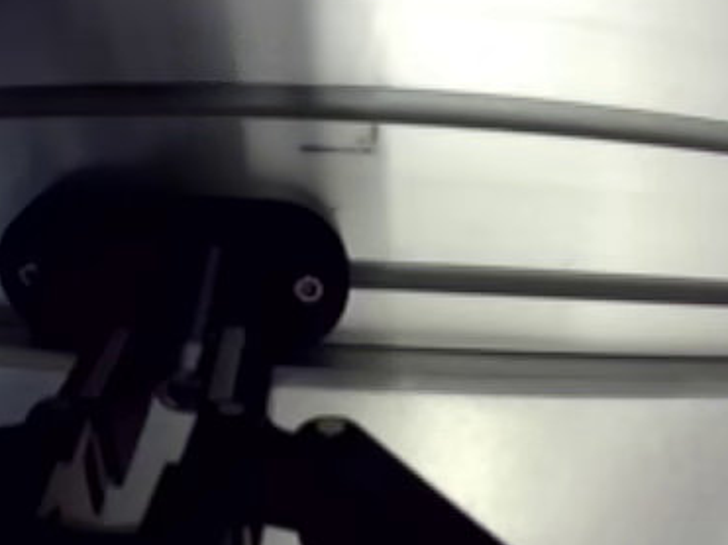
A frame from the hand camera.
What's the z-distance of the spot at (260,28) from the camera? Reply in plain English.
From where the picture was taken, the spot at (260,28) is about 18.5 cm away.
Say how far the spot at (695,502) is from the spot at (677,159). Reply in plain English.
From the spot at (695,502) to the spot at (677,159) it is 12.7 cm.
Range to the spot at (532,59)? Reply in plain English.
In this image, the depth of the spot at (532,59) is roughly 18.8 cm.
